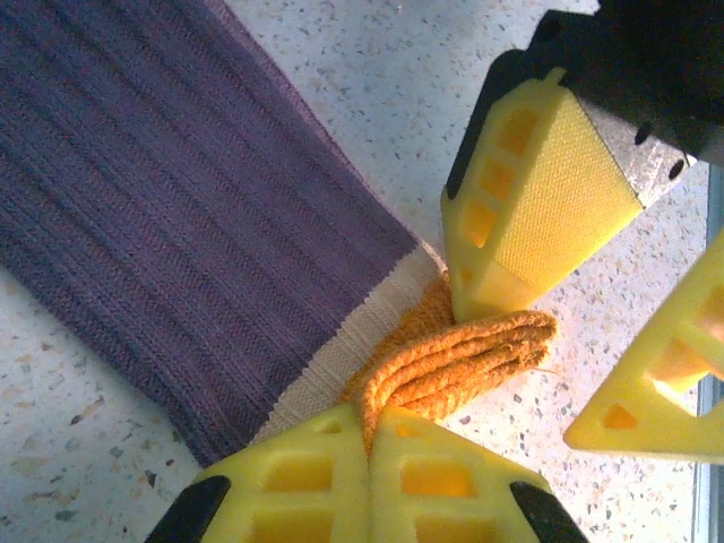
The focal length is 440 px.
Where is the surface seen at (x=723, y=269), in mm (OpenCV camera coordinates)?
(55, 0, 67)

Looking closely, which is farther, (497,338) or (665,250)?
(665,250)

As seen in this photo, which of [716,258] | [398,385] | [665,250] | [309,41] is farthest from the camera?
[665,250]

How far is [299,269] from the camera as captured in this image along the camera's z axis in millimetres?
118

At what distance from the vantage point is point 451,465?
6.9 cm

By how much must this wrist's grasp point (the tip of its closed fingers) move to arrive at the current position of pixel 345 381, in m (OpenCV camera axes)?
(-0.005, -0.006, 0.019)

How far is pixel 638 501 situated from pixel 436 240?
11.6 centimetres

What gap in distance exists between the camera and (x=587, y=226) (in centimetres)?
11.4

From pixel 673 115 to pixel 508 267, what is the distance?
0.175 ft

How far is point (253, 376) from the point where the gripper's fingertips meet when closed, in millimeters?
30

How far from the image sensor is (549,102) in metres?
0.094

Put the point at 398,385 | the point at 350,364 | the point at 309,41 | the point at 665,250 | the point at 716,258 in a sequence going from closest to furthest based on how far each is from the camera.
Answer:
the point at 716,258 < the point at 398,385 < the point at 350,364 < the point at 309,41 < the point at 665,250

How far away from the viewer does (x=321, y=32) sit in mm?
152

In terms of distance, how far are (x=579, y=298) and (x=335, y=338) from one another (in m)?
0.108

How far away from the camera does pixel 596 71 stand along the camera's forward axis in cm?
9.1

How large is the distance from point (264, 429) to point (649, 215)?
0.682ft

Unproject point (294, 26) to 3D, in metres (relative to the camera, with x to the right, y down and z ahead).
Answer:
(-0.023, -0.082, 0.147)

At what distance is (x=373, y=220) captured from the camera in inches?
5.26

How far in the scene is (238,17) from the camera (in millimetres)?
138

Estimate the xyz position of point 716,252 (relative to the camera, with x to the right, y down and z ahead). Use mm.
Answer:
(55, -3, 68)

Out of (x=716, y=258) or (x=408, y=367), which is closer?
(x=716, y=258)

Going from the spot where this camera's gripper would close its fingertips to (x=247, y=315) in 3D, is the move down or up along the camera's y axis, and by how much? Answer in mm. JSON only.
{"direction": "up", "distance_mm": 23}

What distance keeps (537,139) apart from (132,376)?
0.101 meters

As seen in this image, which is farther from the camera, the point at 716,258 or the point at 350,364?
the point at 350,364

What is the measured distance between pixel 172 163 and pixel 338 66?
7.0cm

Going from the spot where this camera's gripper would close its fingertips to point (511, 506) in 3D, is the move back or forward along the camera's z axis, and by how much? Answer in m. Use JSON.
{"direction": "back", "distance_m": 0.037}

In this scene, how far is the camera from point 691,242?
0.223 meters
